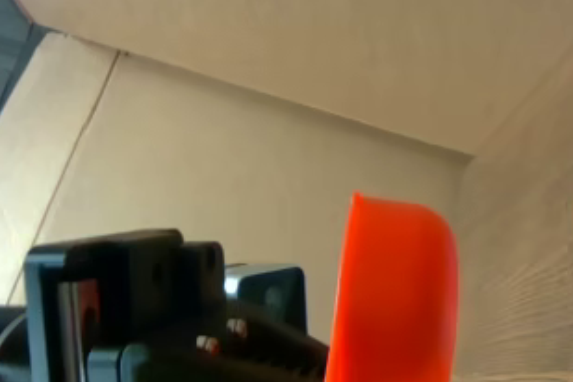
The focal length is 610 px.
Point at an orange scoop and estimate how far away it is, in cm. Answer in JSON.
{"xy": [390, 358], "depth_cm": 12.3}
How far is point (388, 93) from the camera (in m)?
0.871
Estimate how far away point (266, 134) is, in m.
0.986
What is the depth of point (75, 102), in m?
0.936
